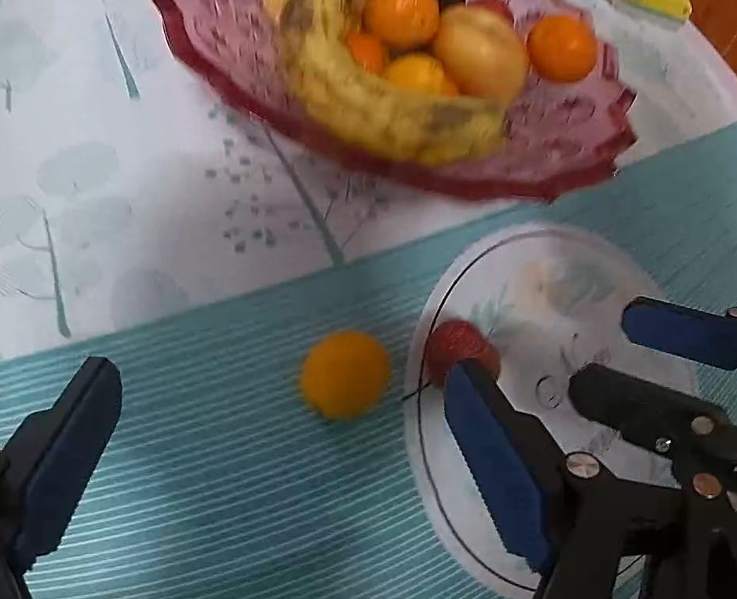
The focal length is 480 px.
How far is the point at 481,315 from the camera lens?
0.231 meters

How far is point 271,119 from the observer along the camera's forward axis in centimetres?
15.9

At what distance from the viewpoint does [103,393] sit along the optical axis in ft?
0.318

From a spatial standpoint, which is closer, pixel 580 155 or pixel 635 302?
pixel 635 302

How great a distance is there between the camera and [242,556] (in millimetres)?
164

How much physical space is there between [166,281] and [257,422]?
7.3 cm

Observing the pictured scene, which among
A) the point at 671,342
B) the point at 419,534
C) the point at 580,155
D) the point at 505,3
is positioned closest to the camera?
the point at 671,342

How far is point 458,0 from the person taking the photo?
0.251 meters

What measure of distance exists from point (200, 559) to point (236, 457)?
1.77 inches

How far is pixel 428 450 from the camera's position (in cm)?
20.0

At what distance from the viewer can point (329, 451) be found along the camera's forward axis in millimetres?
189

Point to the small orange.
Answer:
[345,374]

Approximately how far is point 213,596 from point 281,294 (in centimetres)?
13.2

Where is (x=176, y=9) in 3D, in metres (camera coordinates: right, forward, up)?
(-0.081, 0.173, 0.128)

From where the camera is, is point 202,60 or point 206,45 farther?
point 206,45

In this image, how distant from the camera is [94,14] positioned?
0.246 meters

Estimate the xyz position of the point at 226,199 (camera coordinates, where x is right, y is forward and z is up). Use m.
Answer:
(-0.067, 0.219, 0.047)

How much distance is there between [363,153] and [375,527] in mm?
144
